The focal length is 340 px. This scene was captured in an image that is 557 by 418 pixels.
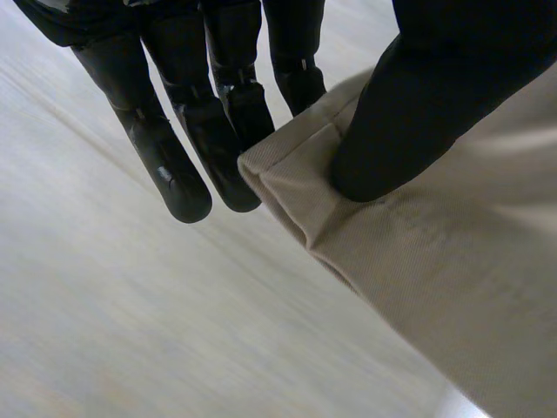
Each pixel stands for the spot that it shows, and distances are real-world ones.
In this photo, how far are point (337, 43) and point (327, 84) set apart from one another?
0.13 metres

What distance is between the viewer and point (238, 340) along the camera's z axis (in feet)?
1.64

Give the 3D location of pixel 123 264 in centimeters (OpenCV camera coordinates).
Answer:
(-24.3, 8.1, 52.9)

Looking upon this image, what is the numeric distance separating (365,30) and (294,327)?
69.9cm

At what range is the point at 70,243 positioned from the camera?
0.53 meters

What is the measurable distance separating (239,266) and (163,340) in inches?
6.09

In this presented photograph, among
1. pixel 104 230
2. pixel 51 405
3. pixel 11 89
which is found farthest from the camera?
pixel 11 89

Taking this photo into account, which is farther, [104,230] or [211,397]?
[104,230]

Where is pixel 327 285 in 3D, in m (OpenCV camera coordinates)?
(0.077, 0.117, 0.547)

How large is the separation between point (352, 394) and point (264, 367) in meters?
0.13

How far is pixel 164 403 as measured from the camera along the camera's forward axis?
0.46 m

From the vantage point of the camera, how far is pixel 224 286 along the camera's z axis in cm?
53.1

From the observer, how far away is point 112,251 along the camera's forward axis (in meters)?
0.54

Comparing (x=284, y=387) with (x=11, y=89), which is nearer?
(x=284, y=387)

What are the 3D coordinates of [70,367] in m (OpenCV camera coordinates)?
(-0.286, 0.214, 0.464)

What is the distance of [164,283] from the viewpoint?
20.58 inches

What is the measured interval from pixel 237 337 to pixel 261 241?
154 mm

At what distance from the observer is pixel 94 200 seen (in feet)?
1.86

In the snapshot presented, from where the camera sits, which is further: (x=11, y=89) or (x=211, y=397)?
(x=11, y=89)

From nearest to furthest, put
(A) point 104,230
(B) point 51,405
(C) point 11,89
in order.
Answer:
(B) point 51,405 < (A) point 104,230 < (C) point 11,89

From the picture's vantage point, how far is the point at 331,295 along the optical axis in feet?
1.77

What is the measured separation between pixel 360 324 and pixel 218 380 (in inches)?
8.90

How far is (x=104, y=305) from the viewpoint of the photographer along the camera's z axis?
50.1 centimetres
